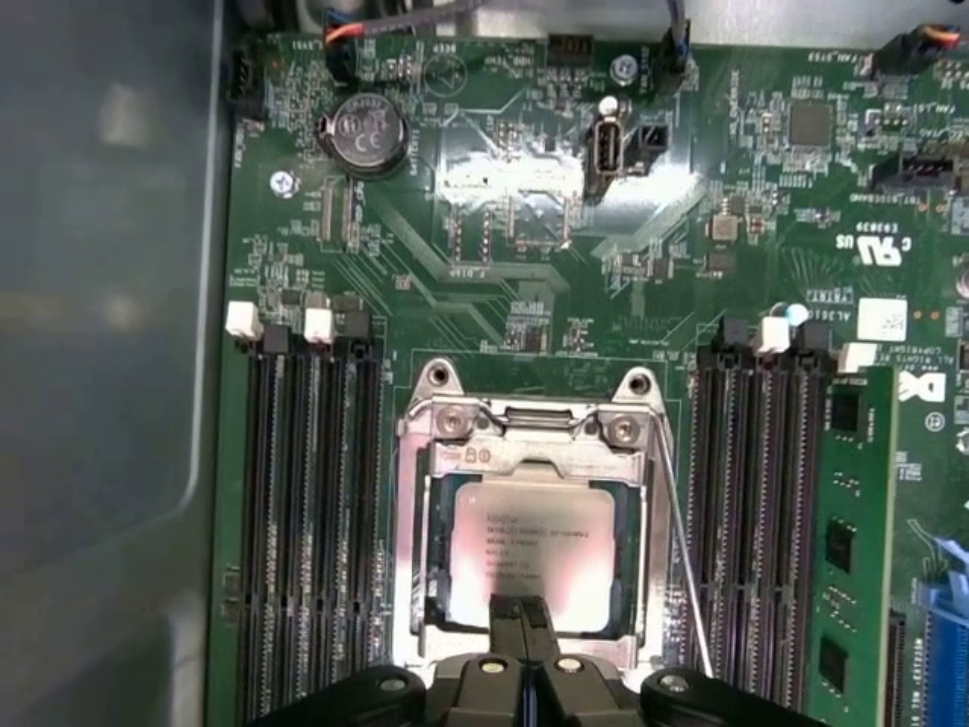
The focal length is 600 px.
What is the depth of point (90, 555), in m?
0.125
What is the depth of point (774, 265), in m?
0.166
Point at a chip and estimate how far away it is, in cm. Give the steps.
Pixel: (812, 127)
Edges: (810, 103), (810, 146)
Apparent size = 146 - 103 = 43 px
Actual size ≈ 1.2 cm
Distance from the camera = focal length × actual size / apparent size = 600 × 1.2 / 43 = 16.7 cm
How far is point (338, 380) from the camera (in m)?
0.165
